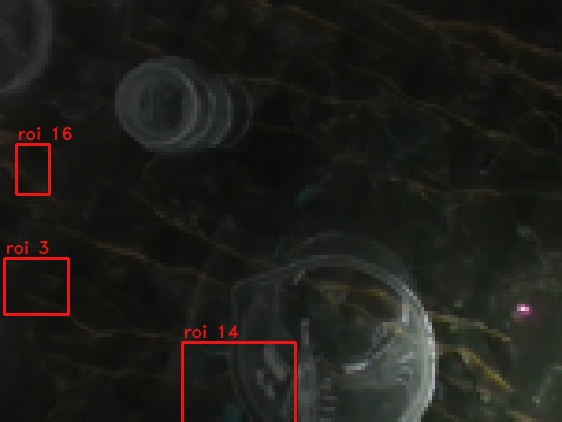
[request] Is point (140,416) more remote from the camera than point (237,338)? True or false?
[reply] true
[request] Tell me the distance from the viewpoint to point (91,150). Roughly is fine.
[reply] 47 cm
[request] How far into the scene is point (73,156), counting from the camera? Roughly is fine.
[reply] 47 cm
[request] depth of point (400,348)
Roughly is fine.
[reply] 46 cm
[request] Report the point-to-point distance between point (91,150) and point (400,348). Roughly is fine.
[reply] 19 cm
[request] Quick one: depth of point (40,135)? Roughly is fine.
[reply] 47 cm
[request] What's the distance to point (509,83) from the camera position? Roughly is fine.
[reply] 45 cm
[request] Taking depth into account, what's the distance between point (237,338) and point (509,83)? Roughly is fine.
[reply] 19 cm
